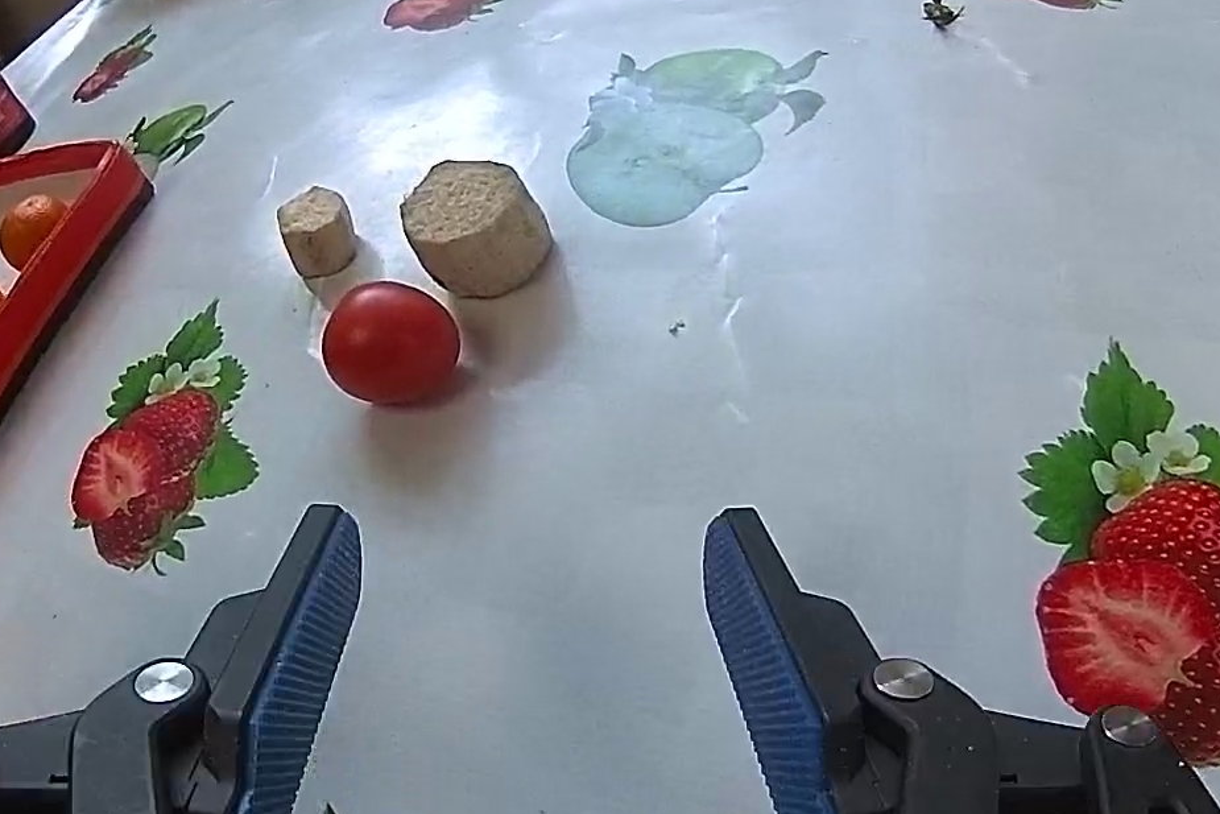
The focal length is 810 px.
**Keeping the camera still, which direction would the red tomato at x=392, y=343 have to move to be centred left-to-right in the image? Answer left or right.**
right

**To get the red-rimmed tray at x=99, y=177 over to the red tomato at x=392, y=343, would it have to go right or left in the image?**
right

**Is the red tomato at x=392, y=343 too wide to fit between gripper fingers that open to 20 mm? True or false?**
true

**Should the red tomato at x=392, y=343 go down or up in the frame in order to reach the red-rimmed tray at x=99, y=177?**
up

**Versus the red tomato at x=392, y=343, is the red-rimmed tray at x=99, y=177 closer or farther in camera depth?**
farther

